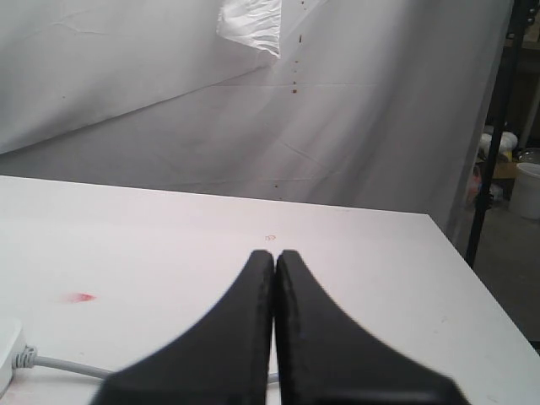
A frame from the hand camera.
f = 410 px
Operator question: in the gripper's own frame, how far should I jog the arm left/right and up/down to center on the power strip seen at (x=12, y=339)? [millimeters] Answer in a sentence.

In the tool frame, pointing the fingers straight at the power strip seen at (x=12, y=339) calls for a shift of 203 mm left and 158 mm down.

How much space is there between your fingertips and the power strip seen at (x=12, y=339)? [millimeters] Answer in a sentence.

The separation between the fingertips and the power strip seen at (x=12, y=339) measures 309 mm.

